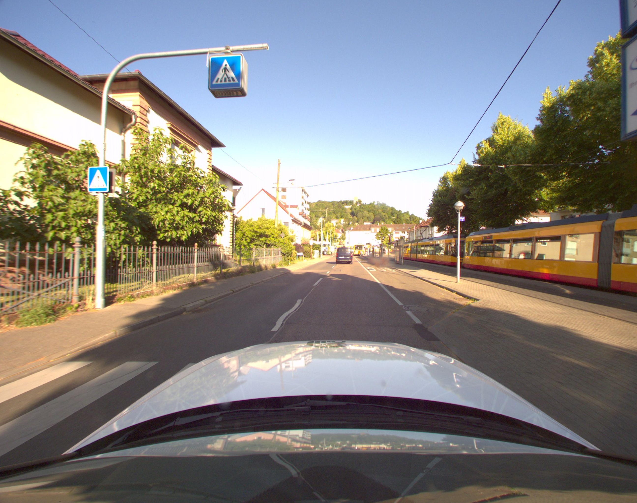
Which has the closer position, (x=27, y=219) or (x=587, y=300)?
(x=27, y=219)

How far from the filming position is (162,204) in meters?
8.79

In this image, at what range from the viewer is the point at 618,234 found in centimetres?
1104

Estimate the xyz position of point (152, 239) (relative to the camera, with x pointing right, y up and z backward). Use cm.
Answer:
(-658, 40, -919)

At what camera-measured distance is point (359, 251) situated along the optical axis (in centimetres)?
6772

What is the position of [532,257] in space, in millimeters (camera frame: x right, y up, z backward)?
(11621, -402, -13186)

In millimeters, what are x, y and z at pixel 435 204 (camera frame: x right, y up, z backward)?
(15265, 6051, -32289)

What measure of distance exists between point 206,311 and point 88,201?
14.6 ft

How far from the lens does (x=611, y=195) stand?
44.0ft

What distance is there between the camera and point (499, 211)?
78.8ft

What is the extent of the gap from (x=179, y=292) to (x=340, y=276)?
8607 millimetres

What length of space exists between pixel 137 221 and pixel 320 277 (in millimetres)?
9154

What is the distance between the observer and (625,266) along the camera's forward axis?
346 inches

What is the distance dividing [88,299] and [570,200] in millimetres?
26340

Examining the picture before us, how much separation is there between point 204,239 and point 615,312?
48.3 feet

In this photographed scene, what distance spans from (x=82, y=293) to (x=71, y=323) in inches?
96.3

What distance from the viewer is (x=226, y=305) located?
730cm

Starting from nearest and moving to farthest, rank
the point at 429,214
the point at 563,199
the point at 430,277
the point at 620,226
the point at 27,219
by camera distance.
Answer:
the point at 27,219 → the point at 620,226 → the point at 430,277 → the point at 563,199 → the point at 429,214

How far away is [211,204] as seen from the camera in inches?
461

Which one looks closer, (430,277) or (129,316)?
(129,316)

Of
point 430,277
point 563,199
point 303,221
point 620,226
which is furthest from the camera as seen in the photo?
point 303,221

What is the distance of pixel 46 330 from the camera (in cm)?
451

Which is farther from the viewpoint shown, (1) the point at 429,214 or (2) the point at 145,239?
(1) the point at 429,214
